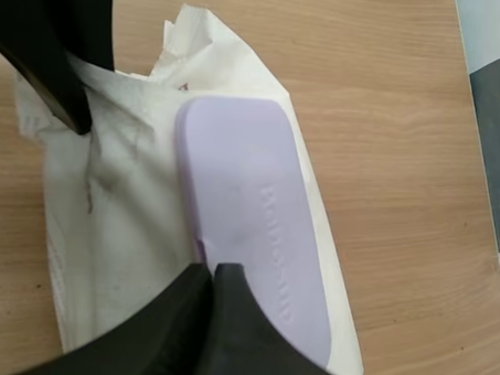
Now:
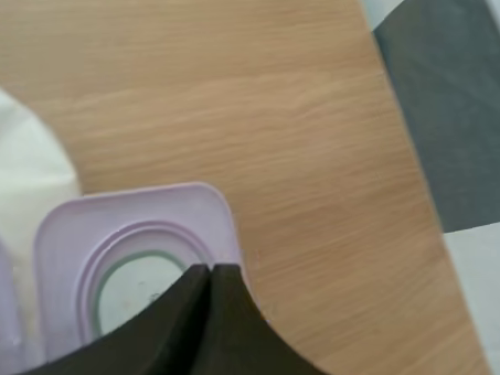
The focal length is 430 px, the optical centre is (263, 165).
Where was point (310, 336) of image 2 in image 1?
[393, 304]
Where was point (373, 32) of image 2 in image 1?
[470, 75]
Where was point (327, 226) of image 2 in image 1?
[416, 222]
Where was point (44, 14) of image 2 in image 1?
[248, 9]
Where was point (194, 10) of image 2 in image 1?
[347, 29]
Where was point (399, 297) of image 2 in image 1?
[459, 293]
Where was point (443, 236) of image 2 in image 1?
[498, 254]
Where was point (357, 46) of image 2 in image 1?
[457, 84]
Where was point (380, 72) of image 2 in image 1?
[471, 109]
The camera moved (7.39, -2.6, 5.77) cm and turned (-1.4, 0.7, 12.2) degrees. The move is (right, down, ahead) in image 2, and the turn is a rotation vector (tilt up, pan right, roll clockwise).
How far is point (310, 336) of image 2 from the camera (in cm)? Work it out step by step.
Same point in image 1: (393, 304)
Lens distortion: small
With the camera's turn undone = (393, 304) rotated by (1.4, -0.7, -12.2) degrees = (411, 262)
Parallax in x = 411 - 310 = 101 px
Pixels from centre = 411 - 263 = 148 px
Depth = (focal length × move right - pixels from centre × move ahead) / parallax = (430 × 7.39 - 148 × 5.77) / 101 = (3177.7 - 853.96) / 101 = 2323.74 / 101 = 23.0 cm
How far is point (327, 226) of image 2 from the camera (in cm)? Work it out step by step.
Same point in image 1: (416, 222)
Lens distortion: small
With the camera's turn undone = (416, 222) rotated by (1.4, -0.7, -12.2) degrees = (417, 178)
Parallax in x = 417 - 327 = 90 px
Pixels from centre = 417 - 263 = 154 px
Depth = (focal length × move right - pixels from centre × move ahead) / parallax = (430 × 7.39 - 154 × 5.77) / 90 = (3177.7 - 888.58) / 90 = 2289.12 / 90 = 25.4 cm
